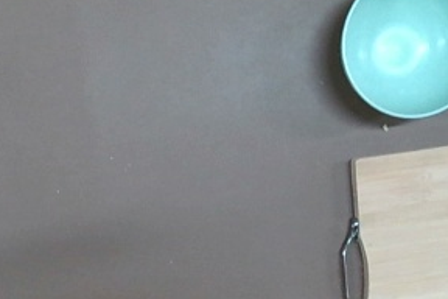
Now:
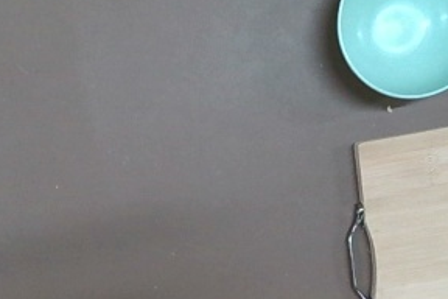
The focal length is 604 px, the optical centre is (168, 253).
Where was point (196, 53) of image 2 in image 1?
[202, 65]
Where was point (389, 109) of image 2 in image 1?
[385, 128]
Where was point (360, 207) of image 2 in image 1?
[355, 222]
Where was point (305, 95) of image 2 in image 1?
[306, 111]
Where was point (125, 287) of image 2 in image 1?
[122, 293]
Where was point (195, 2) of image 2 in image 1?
[202, 15]
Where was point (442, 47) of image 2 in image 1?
[438, 70]
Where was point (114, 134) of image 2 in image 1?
[117, 141]
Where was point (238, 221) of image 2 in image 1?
[237, 232]
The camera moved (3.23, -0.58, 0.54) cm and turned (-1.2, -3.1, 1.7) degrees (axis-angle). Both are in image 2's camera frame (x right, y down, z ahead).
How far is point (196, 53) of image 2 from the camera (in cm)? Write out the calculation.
Match in image 1: (202, 65)
Lens distortion: small
Without the rotation = (202, 65) rotated by (1.2, 3.1, -1.7) degrees = (229, 49)
Parallax in x = 229 - 196 = 33 px
Pixels from centre = 229 - 168 = 61 px
Depth = (focal length * move right - pixels from centre * move ahead) / parallax = (604 * 3.23 - 61 * 0.54) / 33 = (1950.92 - 32.94) / 33 = 1917.98 / 33 = 58.1 cm
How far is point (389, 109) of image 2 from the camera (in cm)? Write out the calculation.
Match in image 1: (385, 128)
Lens distortion: small
Without the rotation = (385, 128) rotated by (1.2, 3.1, -1.7) degrees = (420, 105)
Parallax in x = 420 - 389 = 31 px
Pixels from centre = 420 - 168 = 252 px
Depth = (focal length * move right - pixels from centre * move ahead) / parallax = (604 * 3.23 - 252 * 0.54) / 31 = (1950.92 - 136.08) / 31 = 1814.84 / 31 = 58.5 cm
